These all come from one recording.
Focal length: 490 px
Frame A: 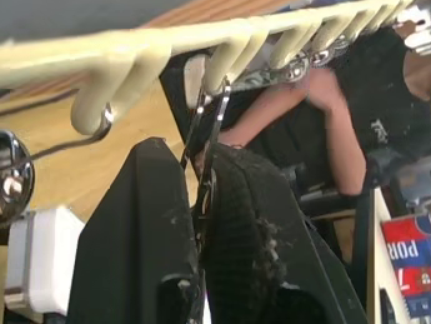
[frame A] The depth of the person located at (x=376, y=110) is 1170 millimetres.
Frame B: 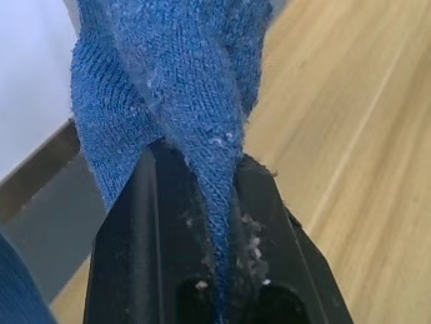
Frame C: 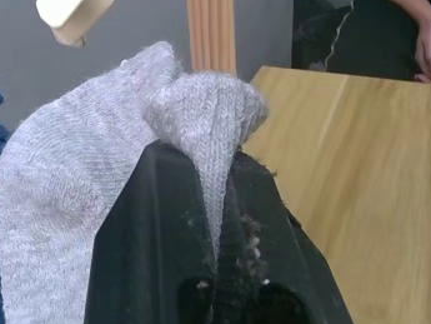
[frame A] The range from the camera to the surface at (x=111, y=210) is 71 millimetres.
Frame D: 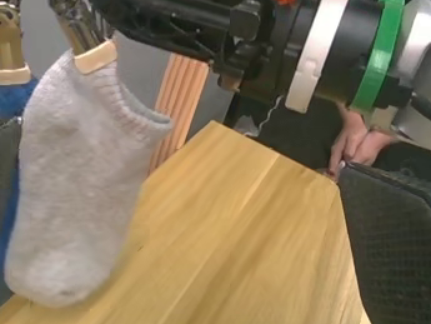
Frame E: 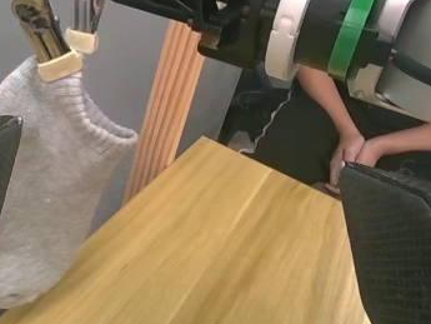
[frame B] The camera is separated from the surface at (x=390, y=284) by 253 millimetres.
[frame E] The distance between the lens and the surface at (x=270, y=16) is 199 millimetres.
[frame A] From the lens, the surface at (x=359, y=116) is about 1178 millimetres away.
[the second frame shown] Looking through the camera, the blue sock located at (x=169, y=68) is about 81 millimetres away.
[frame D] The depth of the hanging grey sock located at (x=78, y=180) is 259 millimetres.
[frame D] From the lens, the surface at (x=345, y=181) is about 113 millimetres away.
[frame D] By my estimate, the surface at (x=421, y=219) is 84 millimetres from the camera.
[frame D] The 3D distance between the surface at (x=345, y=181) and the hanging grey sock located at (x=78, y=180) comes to 178 millimetres.
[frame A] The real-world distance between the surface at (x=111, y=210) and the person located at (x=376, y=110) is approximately 1167 millimetres.
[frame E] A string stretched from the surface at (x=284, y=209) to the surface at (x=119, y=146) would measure 346 millimetres.
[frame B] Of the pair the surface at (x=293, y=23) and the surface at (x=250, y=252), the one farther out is the surface at (x=293, y=23).
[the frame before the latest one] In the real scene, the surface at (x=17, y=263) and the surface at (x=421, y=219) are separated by 254 millimetres, point to point.
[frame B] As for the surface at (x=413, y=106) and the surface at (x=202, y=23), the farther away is the surface at (x=413, y=106).
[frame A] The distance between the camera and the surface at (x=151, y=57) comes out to 75 millimetres.
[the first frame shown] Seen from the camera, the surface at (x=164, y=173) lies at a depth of 77 millimetres.
